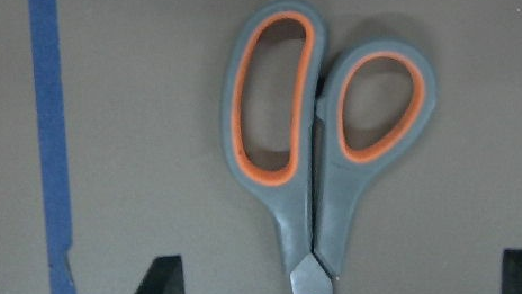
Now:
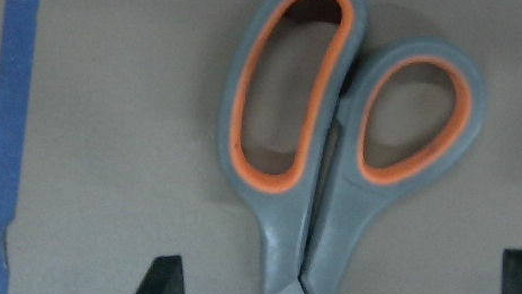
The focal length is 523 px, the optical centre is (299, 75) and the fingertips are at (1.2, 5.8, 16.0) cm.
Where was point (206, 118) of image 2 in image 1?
[212, 134]
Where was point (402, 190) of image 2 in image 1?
[382, 164]
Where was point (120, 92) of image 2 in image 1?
[139, 127]
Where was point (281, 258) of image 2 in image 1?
[293, 237]
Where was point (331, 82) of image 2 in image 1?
[306, 88]
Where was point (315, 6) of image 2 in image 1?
[284, 28]
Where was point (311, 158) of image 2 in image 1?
[302, 151]
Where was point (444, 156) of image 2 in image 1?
[411, 130]
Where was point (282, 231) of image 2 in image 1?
[290, 215]
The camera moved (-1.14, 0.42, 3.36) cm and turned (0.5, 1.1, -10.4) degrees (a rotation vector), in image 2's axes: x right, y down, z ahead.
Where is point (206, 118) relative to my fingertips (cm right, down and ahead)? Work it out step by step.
Same point in image 1: (212, 134)
Lens distortion: small
With the camera's turn undone = (212, 134) rotated by (-0.5, -1.1, 10.4) degrees = (192, 121)
Shift in x = 192 - 206 = -14 px
Pixels from centre = 192 - 299 = -107 px
Depth = (focal length * move right - pixels from centre * move ahead) / shift = (523 * (-1.14) - (-107) * 3.36) / (-14) = (-596.22 - (-359.52)) / (-14) = -236.7 / (-14) = 16.9 cm
Right of the camera = (x - centre x) * depth / focal length = (206 - 299) * 16.9 / 523 = -3.0 cm
Down from the camera = (y - centre y) * depth / focal length = (118 - 75) * 16.9 / 523 = 1.4 cm
Offset = (right, down, depth) - fingertips = (-3.0, 1.4, 16.9) - (1.2, 5.8, 16.0) = (-4.2, -4.4, 0.9) cm
Between the fingers? no
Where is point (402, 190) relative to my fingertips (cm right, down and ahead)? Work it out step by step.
Same point in image 1: (382, 164)
Lens distortion: small
With the camera's turn undone = (382, 164) rotated by (-0.5, -1.1, 10.4) degrees = (354, 181)
Shift in x = 354 - 402 = -48 px
Pixels from centre = 354 - 299 = 55 px
Depth = (focal length * move right - pixels from centre * move ahead) / shift = (523 * (-1.14) - 55 * 3.36) / (-48) = (-596.22 - 184.8) / (-48) = -781.02 / (-48) = 16.3 cm
Right of the camera = (x - centre x) * depth / focal length = (402 - 299) * 16.3 / 523 = 3.2 cm
Down from the camera = (y - centre y) * depth / focal length = (190 - 75) * 16.3 / 523 = 3.6 cm
Offset = (right, down, depth) - fingertips = (3.2, 3.6, 16.3) - (1.2, 5.8, 16.0) = (2.0, -2.2, 0.3) cm
Between the fingers? no
